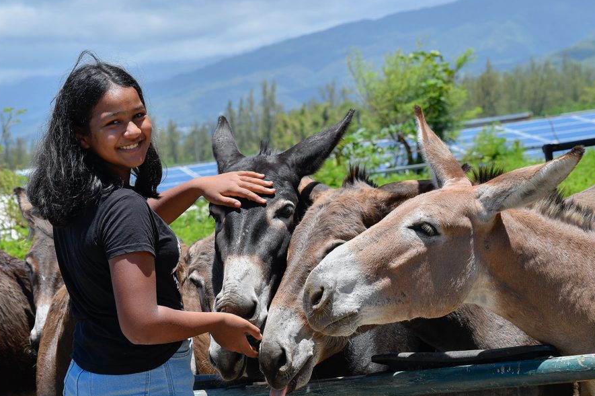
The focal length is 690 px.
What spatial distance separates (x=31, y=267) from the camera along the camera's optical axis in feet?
20.3

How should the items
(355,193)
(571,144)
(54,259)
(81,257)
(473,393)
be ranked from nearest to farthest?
1. (81,257)
2. (473,393)
3. (355,193)
4. (54,259)
5. (571,144)

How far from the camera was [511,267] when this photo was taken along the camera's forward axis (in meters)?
3.10

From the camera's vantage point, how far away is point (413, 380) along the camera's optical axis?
9.88 ft

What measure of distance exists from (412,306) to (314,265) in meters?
0.58

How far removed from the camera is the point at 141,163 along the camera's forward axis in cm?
290

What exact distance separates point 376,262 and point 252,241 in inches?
35.6

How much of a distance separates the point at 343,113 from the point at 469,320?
4758 cm

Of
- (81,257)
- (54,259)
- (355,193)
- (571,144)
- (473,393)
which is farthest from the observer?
(571,144)

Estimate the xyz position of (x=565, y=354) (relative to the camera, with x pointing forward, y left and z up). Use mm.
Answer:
(3132, -1227, -718)

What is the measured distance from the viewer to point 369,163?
546 inches

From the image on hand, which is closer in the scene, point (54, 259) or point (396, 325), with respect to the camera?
point (396, 325)

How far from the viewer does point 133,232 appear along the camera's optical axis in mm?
2488

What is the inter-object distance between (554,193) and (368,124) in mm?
18805

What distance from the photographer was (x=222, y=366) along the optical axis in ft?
10.9

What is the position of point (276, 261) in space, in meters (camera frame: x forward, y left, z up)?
(3.73, 0.11, -0.35)

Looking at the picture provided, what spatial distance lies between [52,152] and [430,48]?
18.2m

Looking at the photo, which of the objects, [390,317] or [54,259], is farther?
[54,259]

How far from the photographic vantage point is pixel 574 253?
3.19 metres

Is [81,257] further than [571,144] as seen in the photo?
No

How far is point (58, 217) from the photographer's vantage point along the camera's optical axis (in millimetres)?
2602

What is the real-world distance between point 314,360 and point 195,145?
77.0 m

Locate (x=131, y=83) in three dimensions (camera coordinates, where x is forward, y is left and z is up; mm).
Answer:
(2933, 702, 484)
